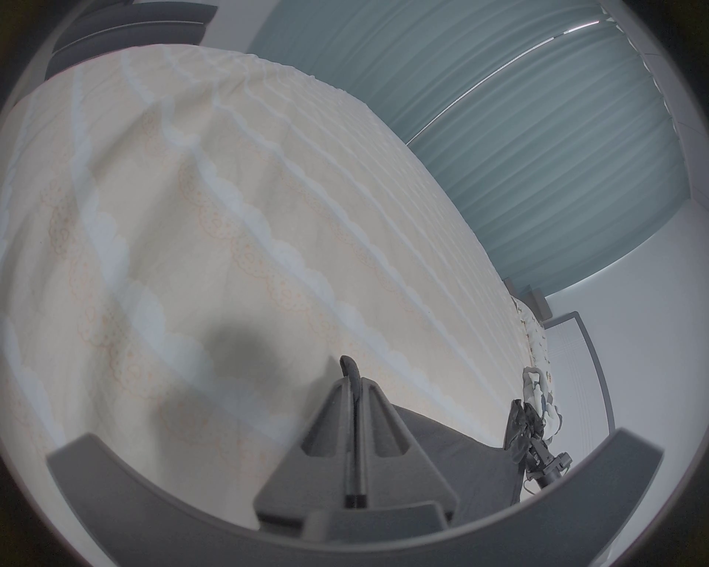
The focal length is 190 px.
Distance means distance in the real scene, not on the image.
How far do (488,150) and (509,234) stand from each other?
61.3 cm

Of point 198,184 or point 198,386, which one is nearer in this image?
point 198,386

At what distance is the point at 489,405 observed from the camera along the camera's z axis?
0.229 meters

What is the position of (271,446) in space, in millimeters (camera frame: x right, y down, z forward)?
(-38, 75, 67)

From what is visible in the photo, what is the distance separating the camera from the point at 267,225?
0.379 feet

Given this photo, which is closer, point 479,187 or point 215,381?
point 215,381

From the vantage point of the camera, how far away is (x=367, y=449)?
48mm

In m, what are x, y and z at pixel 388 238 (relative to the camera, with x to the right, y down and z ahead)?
(0.039, -0.052, 0.215)

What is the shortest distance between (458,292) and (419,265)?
0.123m

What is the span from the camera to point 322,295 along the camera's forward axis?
0.123 m

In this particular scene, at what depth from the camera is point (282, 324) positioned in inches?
3.86

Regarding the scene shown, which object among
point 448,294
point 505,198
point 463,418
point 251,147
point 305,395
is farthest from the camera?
point 505,198

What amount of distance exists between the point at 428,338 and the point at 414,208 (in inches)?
10.09

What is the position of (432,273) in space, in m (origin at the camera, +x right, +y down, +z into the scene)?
(0.111, -0.015, 0.259)

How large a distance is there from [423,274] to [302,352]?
0.621ft

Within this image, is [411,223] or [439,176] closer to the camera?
[411,223]

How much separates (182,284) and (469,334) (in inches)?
13.20

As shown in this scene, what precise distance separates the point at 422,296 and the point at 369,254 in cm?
8.3

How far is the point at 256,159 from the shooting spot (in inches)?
5.16

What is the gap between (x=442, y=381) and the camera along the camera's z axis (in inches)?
6.80

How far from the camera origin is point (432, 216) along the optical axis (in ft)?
1.357

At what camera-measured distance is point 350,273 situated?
0.490 feet

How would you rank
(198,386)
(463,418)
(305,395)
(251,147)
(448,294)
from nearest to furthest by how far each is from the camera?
1. (198,386)
2. (305,395)
3. (251,147)
4. (463,418)
5. (448,294)
